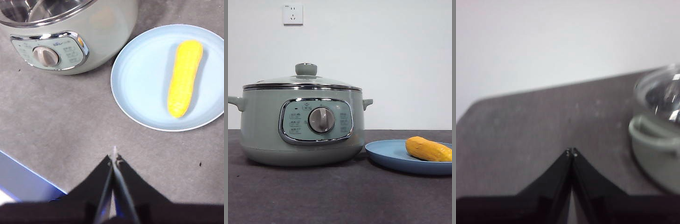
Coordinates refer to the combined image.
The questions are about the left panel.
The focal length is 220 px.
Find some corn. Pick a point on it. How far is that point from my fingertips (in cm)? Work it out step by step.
Where the fingertips would meet: at (113, 159), depth ≈ 13.4 cm
Corn: at (184, 78), depth ≈ 33.4 cm
Ahead = object depth − fingertip depth = 33.4 − 13.4 = 20.0 cm
Right of the fingertips ≈ 10.6 cm
Down from the fingertips ≈ -8.4 cm
Total distance = √(ahead² + right² + down²) = √(20.0² + 10.6² + (-8.4)²) = 24.1 cm
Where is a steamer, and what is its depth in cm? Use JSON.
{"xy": [63, 34], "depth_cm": 31.8}
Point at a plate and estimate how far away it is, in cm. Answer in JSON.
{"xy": [138, 78], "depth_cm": 38.7}
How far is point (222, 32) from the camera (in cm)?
39.5
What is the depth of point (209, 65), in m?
0.37
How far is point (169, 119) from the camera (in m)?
0.34
